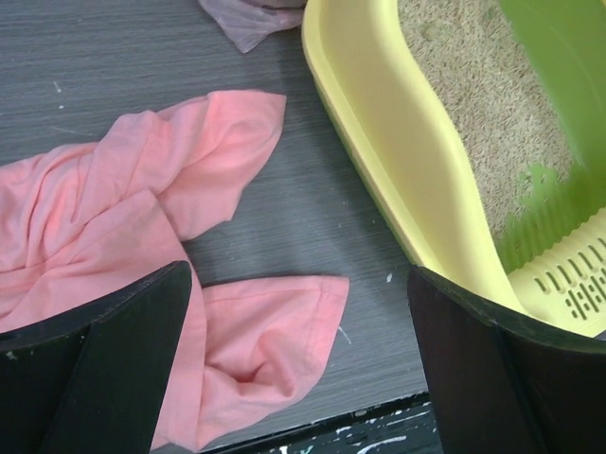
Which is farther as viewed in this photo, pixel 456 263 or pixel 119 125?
pixel 119 125

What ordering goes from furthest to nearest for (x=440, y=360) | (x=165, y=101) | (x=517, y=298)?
(x=165, y=101) → (x=517, y=298) → (x=440, y=360)

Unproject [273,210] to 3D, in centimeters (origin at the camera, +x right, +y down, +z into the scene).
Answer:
(-2.8, -1.7, 34.3)

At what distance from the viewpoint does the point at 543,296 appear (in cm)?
28.9

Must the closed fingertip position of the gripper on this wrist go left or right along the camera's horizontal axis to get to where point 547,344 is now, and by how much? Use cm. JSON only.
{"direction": "right", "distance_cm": 4.9}

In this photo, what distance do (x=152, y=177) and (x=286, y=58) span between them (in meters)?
0.173

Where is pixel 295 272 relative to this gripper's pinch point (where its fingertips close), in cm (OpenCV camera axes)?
(-0.5, 2.4, 19.5)

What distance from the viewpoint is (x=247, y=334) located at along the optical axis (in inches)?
12.43

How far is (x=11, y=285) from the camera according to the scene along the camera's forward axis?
0.261m

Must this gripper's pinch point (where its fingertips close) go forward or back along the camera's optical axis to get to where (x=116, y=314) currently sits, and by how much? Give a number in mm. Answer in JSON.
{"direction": "back", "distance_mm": 59}

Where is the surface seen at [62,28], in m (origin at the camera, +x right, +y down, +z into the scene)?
(-0.209, -0.174, 0.319)

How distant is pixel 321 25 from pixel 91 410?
0.906ft

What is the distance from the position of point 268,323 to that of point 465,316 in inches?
9.63

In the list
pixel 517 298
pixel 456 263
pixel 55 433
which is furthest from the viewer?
pixel 517 298

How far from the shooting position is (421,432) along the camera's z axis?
35.8cm

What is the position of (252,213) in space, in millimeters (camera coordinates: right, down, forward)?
(-47, -14, 340)

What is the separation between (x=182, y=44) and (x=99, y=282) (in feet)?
0.727

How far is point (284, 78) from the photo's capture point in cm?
35.3

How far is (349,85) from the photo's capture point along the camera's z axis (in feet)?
0.863

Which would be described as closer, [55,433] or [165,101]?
[55,433]

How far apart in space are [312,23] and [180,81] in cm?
13.5

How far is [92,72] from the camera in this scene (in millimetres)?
321

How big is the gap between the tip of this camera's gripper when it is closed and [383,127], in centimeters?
14.7

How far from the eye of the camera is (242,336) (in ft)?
1.032

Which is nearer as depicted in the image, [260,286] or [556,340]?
[556,340]

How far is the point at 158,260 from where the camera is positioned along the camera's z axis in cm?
29.2

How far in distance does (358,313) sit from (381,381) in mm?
69
